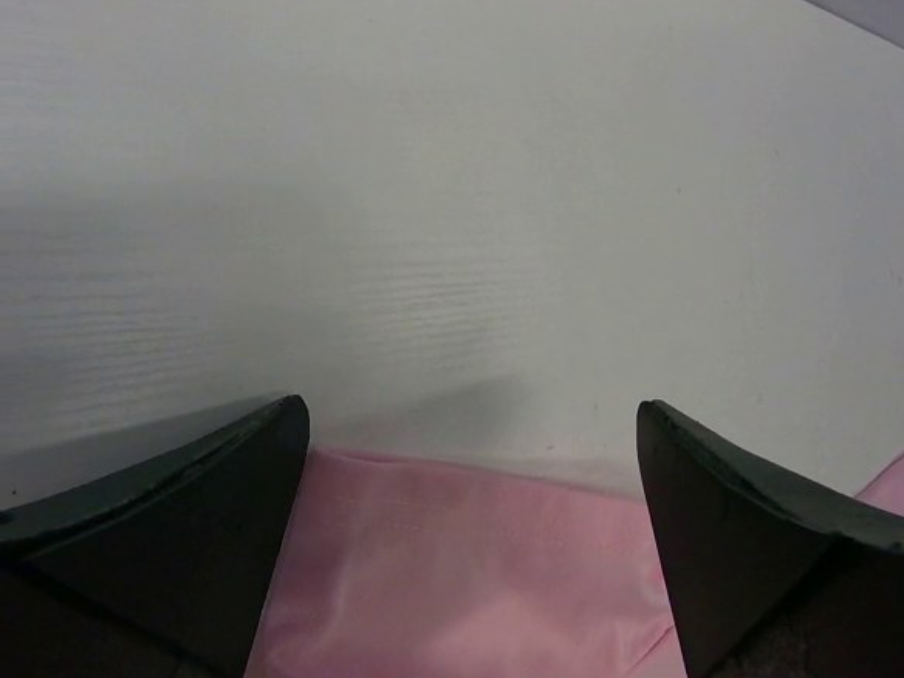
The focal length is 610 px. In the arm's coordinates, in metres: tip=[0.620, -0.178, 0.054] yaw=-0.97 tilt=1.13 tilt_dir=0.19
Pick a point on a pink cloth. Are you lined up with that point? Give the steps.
Pink cloth: pixel (435, 584)
Where the gripper would land if lowered vertically: (408, 407)
Gap right in the image: about 0.012 m
Gap up in the image: about -0.052 m
Image right, in the arm's axes = (cos(yaw), sin(yaw)) = (cos(-0.97), sin(-0.97)) = (0.565, -0.825)
Image up, in the arm's axes = (-sin(yaw), cos(yaw)) = (0.825, 0.565)
Move = gap right * image right + gap up * image up = 0.012 * (0.565, -0.825) + (-0.052) * (0.825, 0.565) = (-0.036, -0.039) m
Goal = tip + move = (0.620, -0.178) + (-0.036, -0.039) = (0.584, -0.217) m
Distance to move = sqrt((-0.036)^2 + (-0.039)^2) = 0.053 m
Lined up (within 0.02 m)? 0.053 >= 0.02, so no
